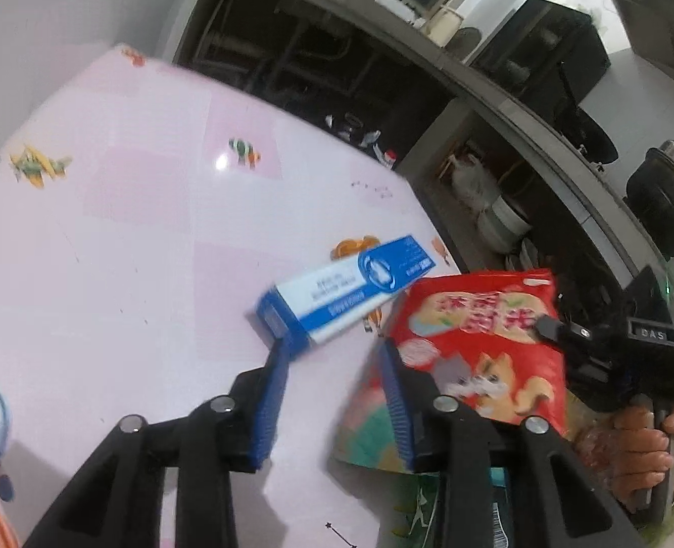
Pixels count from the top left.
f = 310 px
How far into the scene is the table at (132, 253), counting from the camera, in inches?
7.0 inches

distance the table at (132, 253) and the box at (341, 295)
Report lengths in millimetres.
151 millimetres

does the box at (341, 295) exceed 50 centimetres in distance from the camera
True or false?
false

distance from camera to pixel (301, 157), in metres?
0.383 metres

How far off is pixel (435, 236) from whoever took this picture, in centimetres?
46.3 centimetres

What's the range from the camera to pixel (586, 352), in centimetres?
16.4 centimetres

